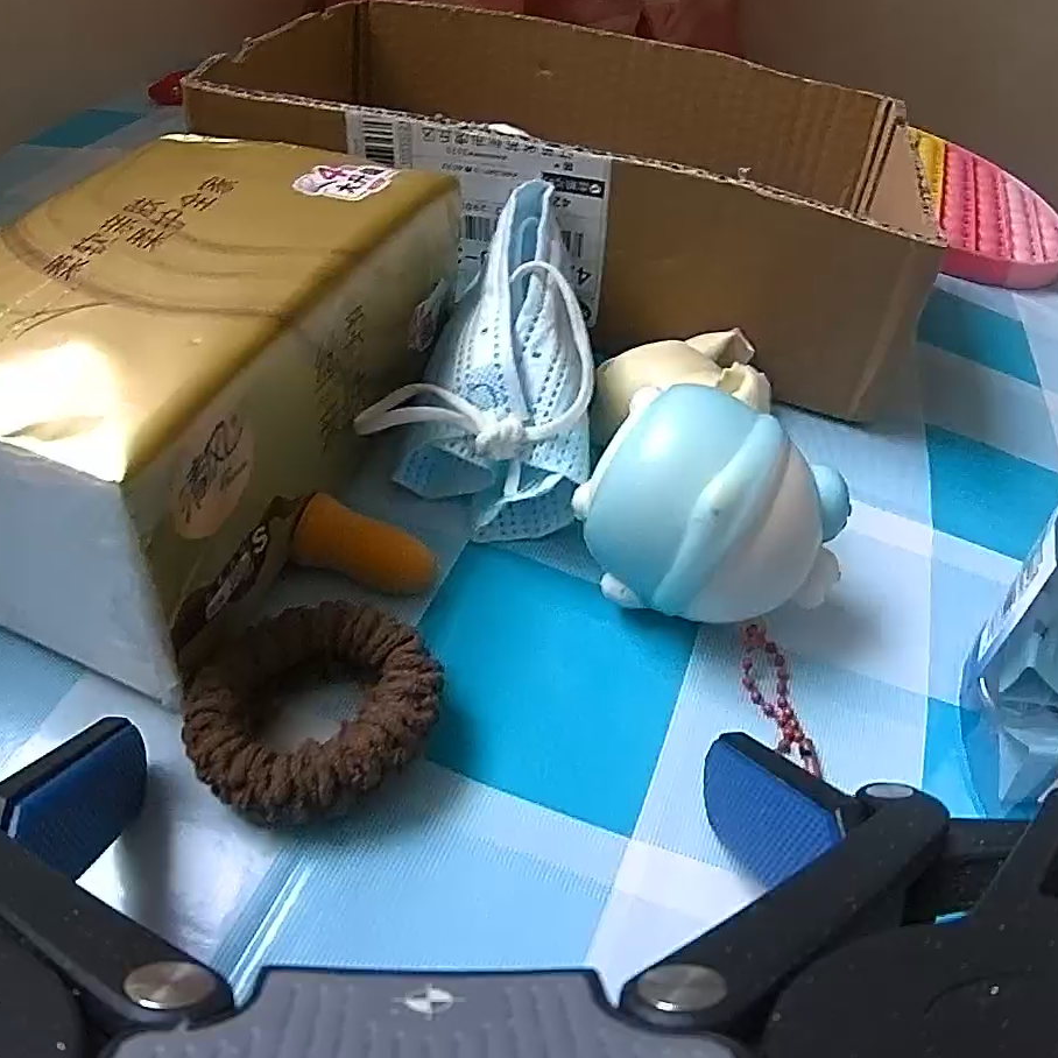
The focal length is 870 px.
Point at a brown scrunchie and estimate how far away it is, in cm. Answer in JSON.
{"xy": [331, 641], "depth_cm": 15.8}
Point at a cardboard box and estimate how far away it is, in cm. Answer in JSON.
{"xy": [759, 199], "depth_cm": 19.4}
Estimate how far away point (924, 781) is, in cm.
14.9
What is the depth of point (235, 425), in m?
0.142
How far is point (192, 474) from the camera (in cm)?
13.4
